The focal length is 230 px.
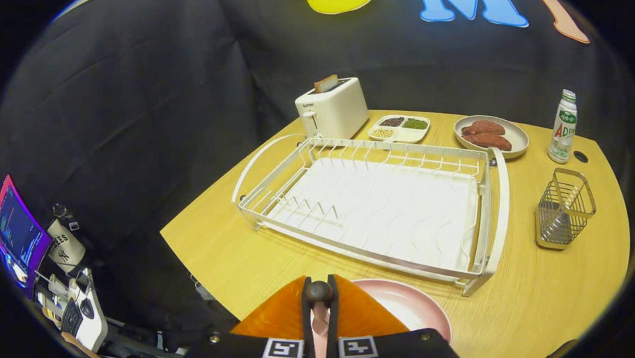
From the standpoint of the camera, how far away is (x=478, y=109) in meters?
0.55

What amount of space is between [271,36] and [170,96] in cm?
49.7

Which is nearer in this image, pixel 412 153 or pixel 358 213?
pixel 358 213

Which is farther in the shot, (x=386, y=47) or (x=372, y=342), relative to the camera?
(x=386, y=47)

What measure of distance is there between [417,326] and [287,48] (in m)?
1.01

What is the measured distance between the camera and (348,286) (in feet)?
0.39

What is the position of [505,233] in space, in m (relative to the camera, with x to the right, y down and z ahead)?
(0.174, 0.055, 0.152)

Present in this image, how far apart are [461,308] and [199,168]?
1049mm

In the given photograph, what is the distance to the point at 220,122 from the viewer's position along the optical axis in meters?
0.94

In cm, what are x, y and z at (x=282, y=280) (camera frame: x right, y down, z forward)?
(-5.2, 17.1, 30.3)

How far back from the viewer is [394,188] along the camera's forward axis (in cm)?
39.6

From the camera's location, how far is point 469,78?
0.51 metres

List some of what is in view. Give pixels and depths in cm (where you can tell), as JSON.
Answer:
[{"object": "pink plate", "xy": [412, 308], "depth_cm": 20.4}, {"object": "white dish rack", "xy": [500, 207], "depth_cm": 16.8}, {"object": "white toaster", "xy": [334, 111], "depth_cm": 53.7}, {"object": "small bottle", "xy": [563, 126]}, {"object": "slim spoon", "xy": [319, 292], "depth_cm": 10.5}, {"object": "wire basket", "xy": [564, 207]}]

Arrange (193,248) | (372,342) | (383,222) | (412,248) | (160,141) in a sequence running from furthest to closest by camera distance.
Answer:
(160,141), (193,248), (383,222), (412,248), (372,342)

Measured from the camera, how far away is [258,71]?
3.066ft

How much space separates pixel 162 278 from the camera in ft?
2.71

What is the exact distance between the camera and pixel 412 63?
0.59m

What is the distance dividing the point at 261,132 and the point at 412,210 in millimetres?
942
